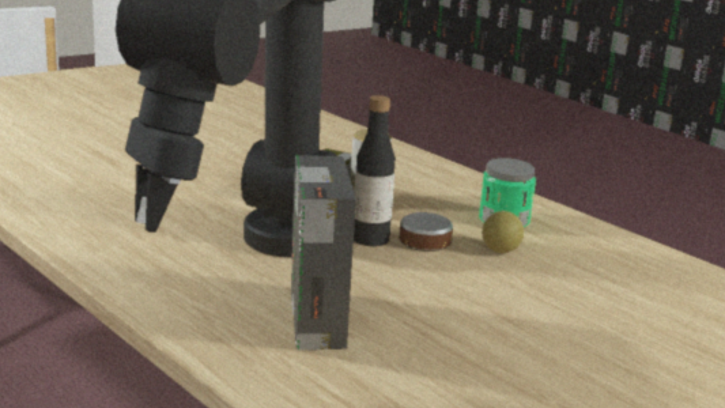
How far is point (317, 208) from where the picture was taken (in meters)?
1.10

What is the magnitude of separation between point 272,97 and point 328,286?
1.132ft

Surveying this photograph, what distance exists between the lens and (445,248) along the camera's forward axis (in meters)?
1.48

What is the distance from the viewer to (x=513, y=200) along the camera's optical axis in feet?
5.03

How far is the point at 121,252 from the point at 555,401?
0.68 metres

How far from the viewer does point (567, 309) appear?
130.4 centimetres

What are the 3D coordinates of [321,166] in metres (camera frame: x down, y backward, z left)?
(-0.048, -1.201, 0.051)

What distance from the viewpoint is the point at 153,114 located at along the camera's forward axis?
1.02 m

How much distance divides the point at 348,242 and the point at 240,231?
413 mm

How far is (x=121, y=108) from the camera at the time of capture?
2.08 m

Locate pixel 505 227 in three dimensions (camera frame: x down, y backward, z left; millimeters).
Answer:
(37, -1434, -220)

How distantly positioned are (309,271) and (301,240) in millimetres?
42

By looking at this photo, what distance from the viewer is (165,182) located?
104.0 cm

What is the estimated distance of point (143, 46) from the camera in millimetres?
1009

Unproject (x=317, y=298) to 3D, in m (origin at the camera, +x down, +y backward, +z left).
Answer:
(0.114, -1.147, 0.054)

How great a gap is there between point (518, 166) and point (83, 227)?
27.40 inches

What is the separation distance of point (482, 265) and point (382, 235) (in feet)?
0.54

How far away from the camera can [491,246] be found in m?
1.45
